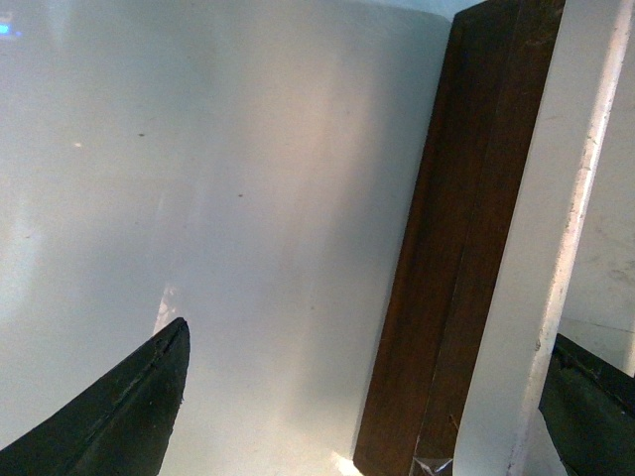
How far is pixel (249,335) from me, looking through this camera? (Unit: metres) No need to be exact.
0.23 m.
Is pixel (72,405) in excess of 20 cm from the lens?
No.
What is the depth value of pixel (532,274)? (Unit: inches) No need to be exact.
3 in.
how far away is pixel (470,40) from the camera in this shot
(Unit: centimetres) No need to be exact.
27 cm.
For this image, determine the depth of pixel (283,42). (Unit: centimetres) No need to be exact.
22 cm.
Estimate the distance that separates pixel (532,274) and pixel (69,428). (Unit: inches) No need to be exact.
4 in.
